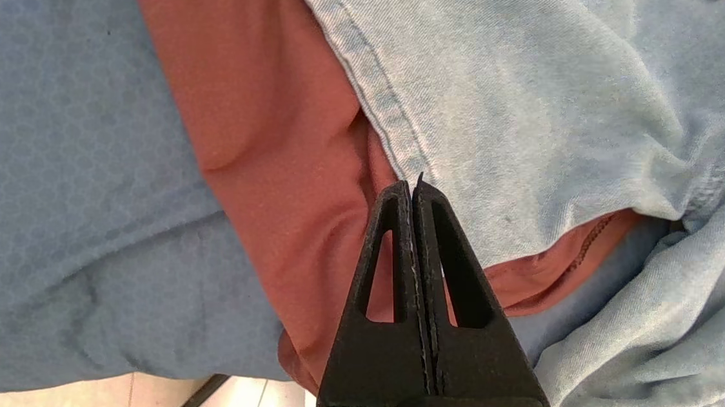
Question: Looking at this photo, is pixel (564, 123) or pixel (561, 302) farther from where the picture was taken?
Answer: pixel (561, 302)

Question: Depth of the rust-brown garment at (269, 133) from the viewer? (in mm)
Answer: 204

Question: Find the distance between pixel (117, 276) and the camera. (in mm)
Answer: 215

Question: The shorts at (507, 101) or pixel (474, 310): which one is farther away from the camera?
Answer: shorts at (507, 101)

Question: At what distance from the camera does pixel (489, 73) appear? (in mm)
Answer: 190

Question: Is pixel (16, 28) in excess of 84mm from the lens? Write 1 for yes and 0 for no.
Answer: 1

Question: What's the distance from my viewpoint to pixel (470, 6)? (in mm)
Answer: 191

